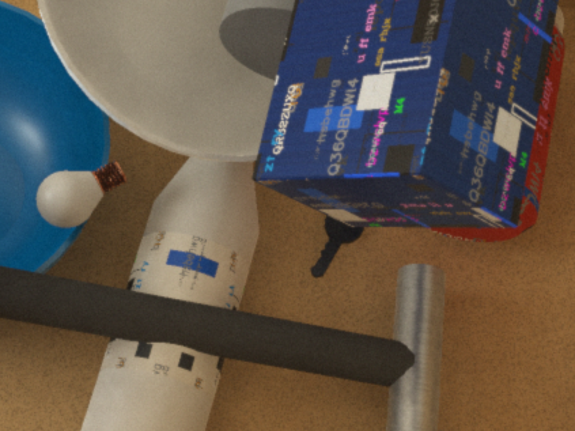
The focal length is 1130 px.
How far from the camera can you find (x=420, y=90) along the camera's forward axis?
44.4cm

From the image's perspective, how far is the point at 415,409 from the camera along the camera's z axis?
1.898 ft

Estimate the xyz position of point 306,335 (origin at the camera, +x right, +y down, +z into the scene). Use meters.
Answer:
(0.010, 0.061, 0.582)

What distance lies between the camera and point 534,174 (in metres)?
0.605

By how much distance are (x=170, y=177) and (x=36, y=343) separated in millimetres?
122

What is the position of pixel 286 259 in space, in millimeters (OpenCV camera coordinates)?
(-1, 25, 654)

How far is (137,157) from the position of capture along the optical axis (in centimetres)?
68.0

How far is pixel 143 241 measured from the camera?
0.611 m

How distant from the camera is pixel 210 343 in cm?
57.2

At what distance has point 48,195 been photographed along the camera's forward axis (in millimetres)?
573

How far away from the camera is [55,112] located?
2.183 feet

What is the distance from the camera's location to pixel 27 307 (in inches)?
21.91

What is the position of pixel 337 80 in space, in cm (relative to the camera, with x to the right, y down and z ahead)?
(2.1, -5.7, 48.0)
